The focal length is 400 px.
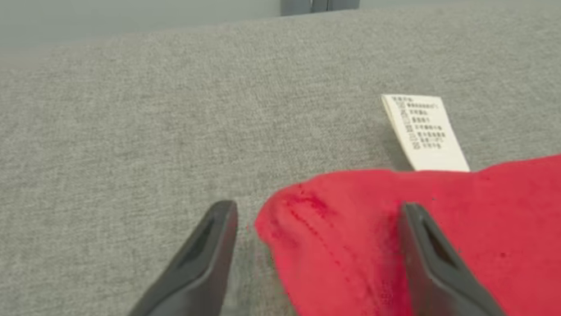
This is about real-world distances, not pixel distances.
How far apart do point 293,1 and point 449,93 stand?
1.358 ft

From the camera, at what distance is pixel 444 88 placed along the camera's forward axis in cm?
16.9

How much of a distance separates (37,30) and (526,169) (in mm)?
550

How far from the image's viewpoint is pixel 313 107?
0.16m

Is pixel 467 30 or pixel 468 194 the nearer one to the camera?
pixel 468 194

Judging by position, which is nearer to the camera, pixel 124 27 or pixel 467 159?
pixel 467 159

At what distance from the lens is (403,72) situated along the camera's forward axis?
17.7 cm

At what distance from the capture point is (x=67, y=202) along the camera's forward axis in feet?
0.43

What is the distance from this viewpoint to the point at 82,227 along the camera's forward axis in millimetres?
126

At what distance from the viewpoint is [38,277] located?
0.12 metres

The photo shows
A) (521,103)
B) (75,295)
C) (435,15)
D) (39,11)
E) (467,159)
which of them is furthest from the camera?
(39,11)

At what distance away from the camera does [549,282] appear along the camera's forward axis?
0.348 feet

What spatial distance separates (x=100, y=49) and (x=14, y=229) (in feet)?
0.34

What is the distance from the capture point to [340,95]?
0.17m

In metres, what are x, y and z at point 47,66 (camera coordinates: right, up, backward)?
(-0.104, 0.041, -0.188)

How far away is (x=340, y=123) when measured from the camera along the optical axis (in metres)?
0.15

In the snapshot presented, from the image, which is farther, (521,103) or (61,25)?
(61,25)

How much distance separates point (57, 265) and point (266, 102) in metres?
0.09

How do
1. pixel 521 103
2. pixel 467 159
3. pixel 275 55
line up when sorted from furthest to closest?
pixel 275 55 > pixel 521 103 > pixel 467 159

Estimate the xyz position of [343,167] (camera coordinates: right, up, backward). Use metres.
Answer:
(0.022, -0.003, -0.139)

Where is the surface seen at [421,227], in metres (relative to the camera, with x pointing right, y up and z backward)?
(0.033, -0.016, -0.092)

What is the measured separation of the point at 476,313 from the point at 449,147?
0.246 ft

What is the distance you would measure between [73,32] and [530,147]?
20.81 inches
